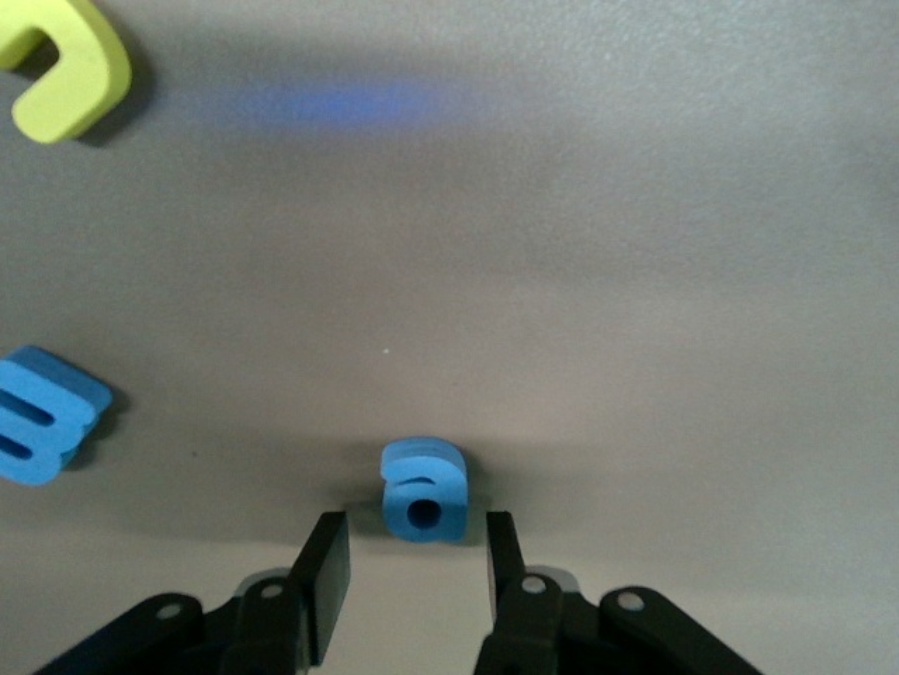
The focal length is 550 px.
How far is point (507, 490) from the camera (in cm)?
15.6
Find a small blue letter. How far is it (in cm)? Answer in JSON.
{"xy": [423, 470], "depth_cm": 14.2}
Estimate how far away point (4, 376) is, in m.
0.13
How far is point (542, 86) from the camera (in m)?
0.11
